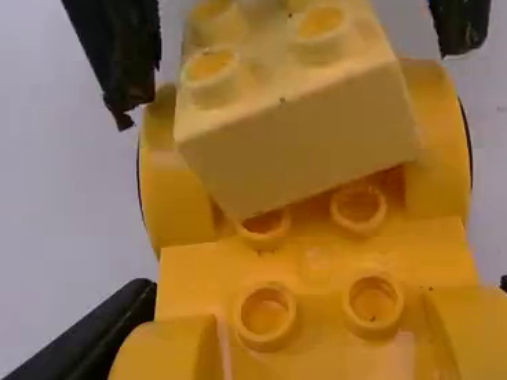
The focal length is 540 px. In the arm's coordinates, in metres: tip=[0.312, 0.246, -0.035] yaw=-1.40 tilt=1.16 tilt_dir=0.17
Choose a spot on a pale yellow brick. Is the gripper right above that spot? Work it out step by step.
Pale yellow brick: at (302, 134)
Spot straight below the gripper: (334, 308)
Offset right in the image ≈ -0.004 m
Offset up in the image ≈ 0.013 m
Image right, in the arm's axes = (cos(yaw), sin(yaw)) = (cos(-1.40), sin(-1.40)) = (0.170, -0.985)
Image up, in the arm's axes = (-sin(yaw), cos(yaw)) = (0.985, 0.170)
Move = offset right * image right + offset up * image up = -0.004 * (0.170, -0.985) + 0.013 * (0.985, 0.170) = (0.012, 0.006) m
Goal = tip + move = (0.312, 0.246) + (0.012, 0.006) = (0.324, 0.252) m
Length of the move = sqrt(0.012^2 + 0.006^2) = 0.013 m
Lined up (within 0.02 m)? 0.013 < 0.02, so yes
